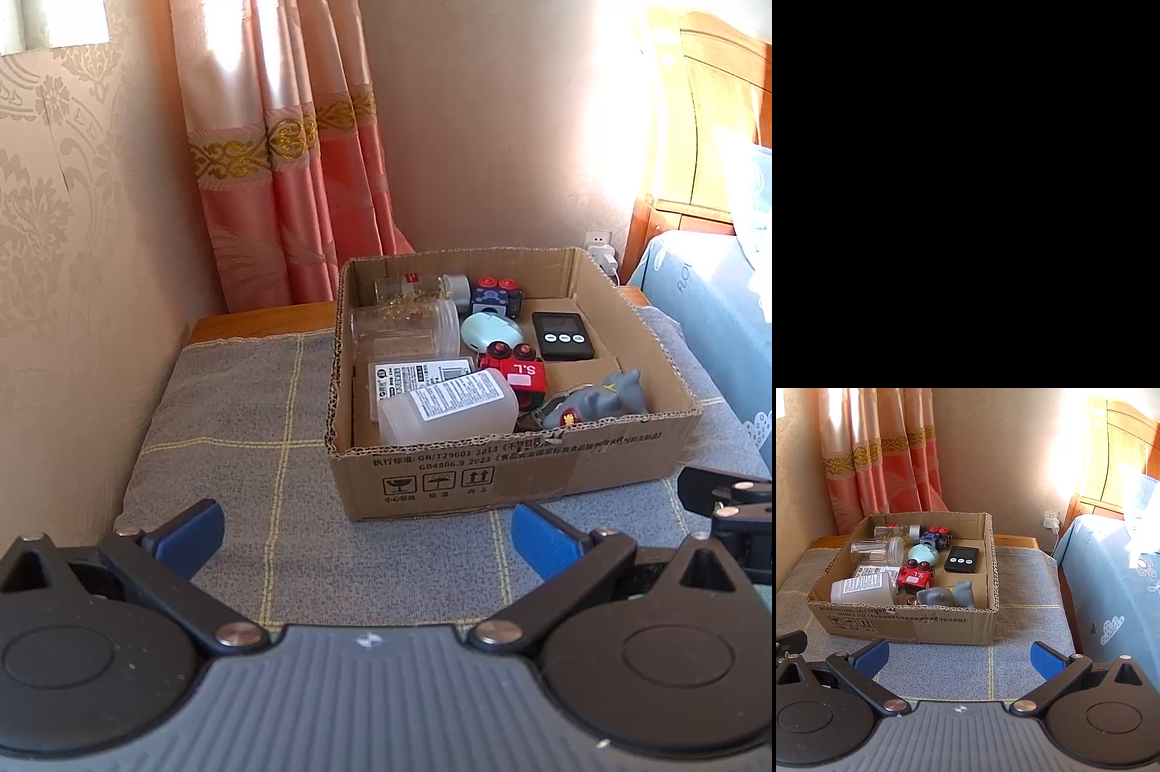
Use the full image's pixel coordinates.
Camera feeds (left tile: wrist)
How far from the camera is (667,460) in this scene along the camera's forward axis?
277 millimetres

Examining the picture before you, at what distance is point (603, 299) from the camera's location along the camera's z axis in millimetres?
389

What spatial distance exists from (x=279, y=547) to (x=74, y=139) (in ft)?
1.22

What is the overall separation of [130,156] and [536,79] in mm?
958

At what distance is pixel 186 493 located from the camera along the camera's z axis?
30.8cm

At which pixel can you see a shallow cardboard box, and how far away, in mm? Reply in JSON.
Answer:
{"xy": [498, 476], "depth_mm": 269}

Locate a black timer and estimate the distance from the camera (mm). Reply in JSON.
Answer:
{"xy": [562, 336], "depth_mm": 396}

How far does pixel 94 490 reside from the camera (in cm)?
29.9

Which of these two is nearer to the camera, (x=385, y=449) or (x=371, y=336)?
(x=385, y=449)

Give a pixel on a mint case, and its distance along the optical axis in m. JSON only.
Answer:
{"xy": [489, 334], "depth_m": 0.385}

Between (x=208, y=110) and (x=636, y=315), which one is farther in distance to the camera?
(x=208, y=110)

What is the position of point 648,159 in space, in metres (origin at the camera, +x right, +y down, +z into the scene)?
(0.651, -0.562, 0.852)

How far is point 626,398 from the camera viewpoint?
11.12 inches

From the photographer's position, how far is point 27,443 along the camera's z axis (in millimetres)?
227

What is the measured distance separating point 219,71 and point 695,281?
0.94 m

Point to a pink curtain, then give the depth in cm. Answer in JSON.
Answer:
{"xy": [291, 196], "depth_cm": 50.4}

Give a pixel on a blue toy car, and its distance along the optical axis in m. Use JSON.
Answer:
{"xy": [496, 297], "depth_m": 0.419}

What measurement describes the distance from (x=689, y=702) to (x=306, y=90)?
60.6cm

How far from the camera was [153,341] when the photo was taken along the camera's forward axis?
1.379 feet

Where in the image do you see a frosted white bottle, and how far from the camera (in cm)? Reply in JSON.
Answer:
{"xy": [448, 407], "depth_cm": 26.8}

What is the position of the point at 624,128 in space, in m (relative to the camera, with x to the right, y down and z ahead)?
(0.648, -0.696, 0.919)

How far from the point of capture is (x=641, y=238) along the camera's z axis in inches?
37.88

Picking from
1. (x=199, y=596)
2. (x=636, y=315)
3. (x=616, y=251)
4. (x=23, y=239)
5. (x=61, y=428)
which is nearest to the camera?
(x=199, y=596)
